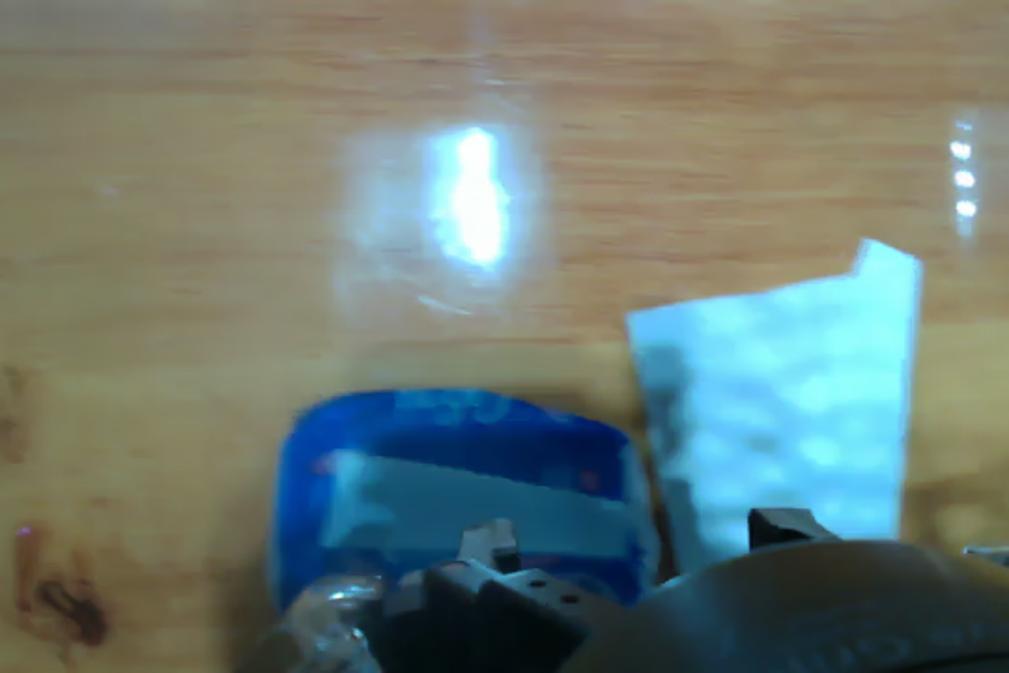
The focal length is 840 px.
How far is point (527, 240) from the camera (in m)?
0.335
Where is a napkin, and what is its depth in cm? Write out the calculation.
Location: (772, 367)
Edge pixels: (649, 433), (908, 383)
Apparent span = √((908 − 649)² + (433 − 383)²) = 264 px
True span ≈ 10.7 cm
Depth = focal length × true span / apparent span = 840 × 10.7 / 264 = 34.0 cm
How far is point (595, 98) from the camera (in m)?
0.333
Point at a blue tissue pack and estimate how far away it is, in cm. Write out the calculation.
Location: (410, 464)
Edge pixels: (276, 500), (648, 494)
Apparent span = √((648 − 276)² + (500 − 494)²) = 372 px
True span ≈ 14.2 cm
Depth = focal length × true span / apparent span = 840 × 14.2 / 372 = 32.1 cm
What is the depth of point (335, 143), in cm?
32.9
